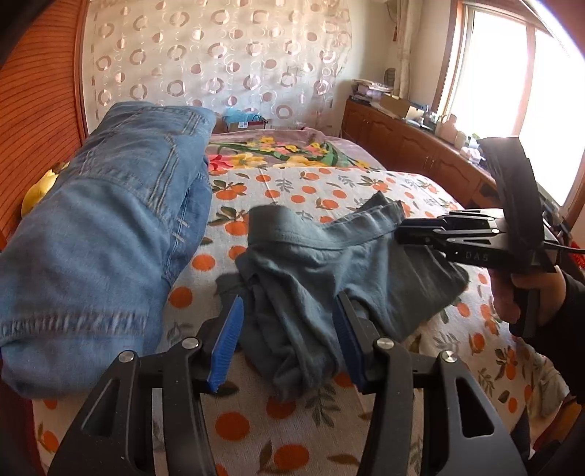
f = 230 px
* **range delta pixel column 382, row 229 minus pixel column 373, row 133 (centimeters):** -149
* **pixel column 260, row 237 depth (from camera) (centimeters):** 16
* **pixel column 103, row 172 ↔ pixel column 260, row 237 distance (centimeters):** 12
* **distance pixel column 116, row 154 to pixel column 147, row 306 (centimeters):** 11
